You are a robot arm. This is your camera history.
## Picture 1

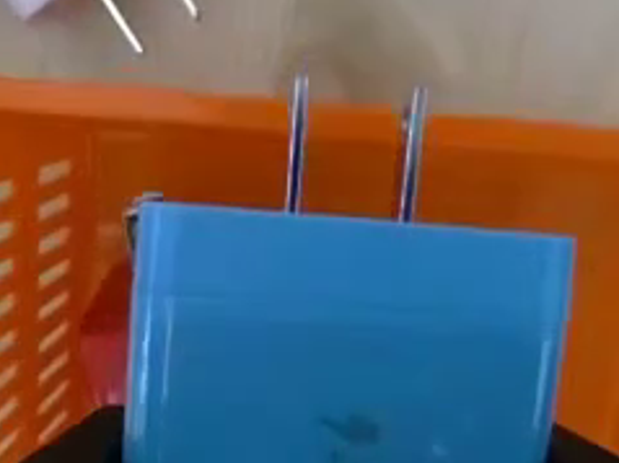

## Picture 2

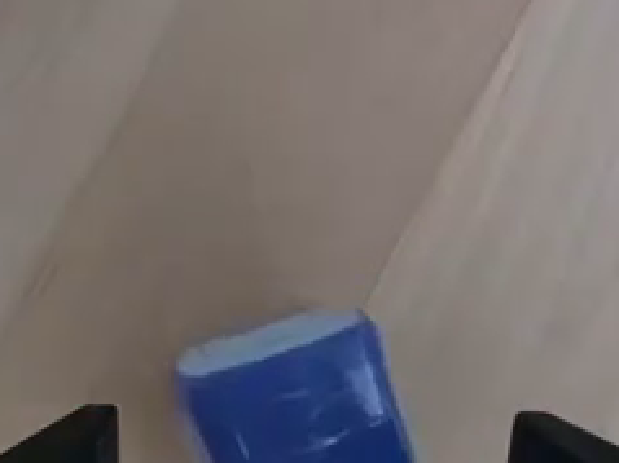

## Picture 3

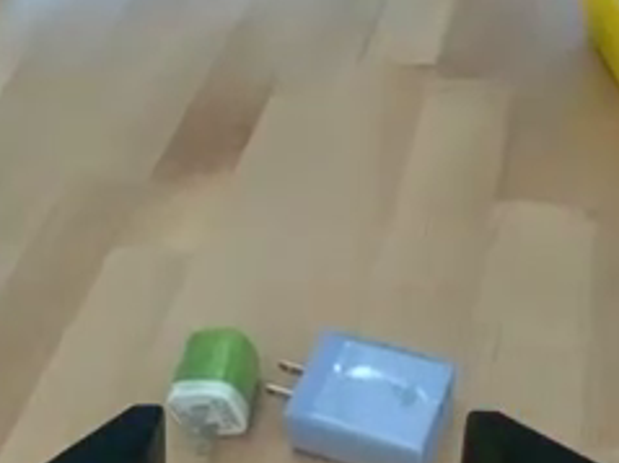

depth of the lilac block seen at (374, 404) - 318 mm.
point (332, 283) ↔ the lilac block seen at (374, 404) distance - 93 mm.
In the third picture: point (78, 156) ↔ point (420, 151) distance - 199 mm.
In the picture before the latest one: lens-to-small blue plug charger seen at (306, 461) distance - 103 mm.
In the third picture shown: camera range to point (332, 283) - 400 mm.
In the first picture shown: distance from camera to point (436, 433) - 87 mm.
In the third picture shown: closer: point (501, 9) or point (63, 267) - Point (63, 267).
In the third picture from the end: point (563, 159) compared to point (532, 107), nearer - Point (563, 159).
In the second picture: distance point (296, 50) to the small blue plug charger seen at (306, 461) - 63 mm.
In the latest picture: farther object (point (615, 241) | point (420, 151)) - Point (420, 151).
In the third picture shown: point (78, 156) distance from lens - 495 mm.
